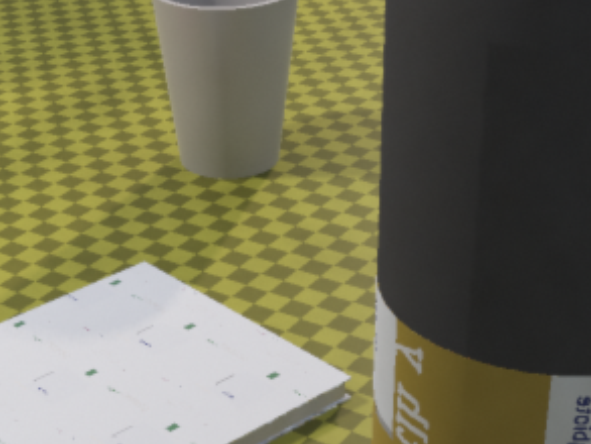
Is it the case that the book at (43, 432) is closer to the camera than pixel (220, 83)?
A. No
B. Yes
B
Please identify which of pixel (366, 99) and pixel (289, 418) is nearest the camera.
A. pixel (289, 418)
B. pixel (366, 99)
A
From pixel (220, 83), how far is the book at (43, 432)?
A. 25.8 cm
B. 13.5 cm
A
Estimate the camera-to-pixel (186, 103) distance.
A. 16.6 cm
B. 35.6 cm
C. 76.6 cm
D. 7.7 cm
C
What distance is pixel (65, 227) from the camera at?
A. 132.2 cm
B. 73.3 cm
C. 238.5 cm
B
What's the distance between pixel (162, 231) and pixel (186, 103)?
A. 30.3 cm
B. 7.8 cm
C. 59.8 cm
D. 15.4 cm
B
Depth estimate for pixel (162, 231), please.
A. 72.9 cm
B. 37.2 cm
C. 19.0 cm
A
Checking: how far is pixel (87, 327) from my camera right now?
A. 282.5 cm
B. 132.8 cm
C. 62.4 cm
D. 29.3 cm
C
